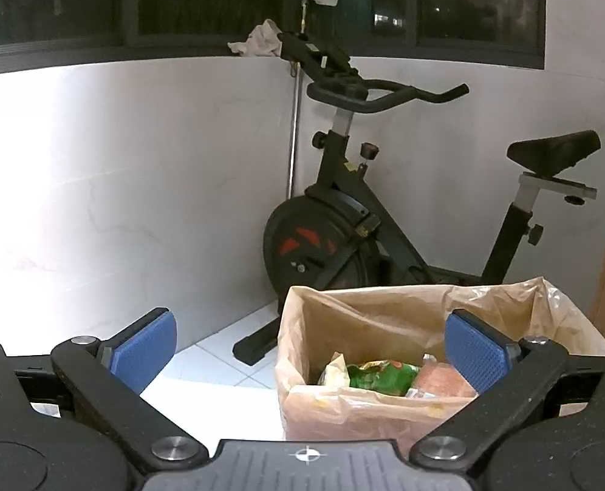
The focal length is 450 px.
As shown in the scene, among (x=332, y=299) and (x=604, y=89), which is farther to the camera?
(x=604, y=89)

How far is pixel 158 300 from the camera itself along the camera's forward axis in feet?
4.34

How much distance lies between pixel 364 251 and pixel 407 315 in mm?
875

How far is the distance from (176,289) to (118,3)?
863 millimetres

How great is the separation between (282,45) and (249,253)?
2.254ft

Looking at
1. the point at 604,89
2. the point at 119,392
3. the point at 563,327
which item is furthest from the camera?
the point at 604,89

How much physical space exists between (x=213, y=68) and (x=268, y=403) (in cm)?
95.6

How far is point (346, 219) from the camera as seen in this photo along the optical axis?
51.80 inches

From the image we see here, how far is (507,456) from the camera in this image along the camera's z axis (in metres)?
0.06

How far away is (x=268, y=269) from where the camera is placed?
5.007 feet

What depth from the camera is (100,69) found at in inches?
39.42

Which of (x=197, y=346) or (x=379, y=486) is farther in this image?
(x=197, y=346)

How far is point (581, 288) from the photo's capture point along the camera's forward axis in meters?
1.14

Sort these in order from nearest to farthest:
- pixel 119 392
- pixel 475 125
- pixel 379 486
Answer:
pixel 379 486
pixel 119 392
pixel 475 125

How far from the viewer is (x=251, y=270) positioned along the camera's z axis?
154.5 centimetres

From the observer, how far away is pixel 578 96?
1038 millimetres

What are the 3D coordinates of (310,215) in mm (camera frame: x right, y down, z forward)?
(24, -95, 1412)

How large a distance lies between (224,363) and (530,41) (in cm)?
140.5

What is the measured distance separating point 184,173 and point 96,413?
1238mm

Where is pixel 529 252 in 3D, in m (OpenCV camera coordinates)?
(0.690, 0.033, 1.257)

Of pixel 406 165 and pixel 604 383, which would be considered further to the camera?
pixel 406 165

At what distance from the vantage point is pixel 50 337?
42.65 inches

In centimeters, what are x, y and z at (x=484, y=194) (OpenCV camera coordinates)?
(56.1, -15.0, 131.2)
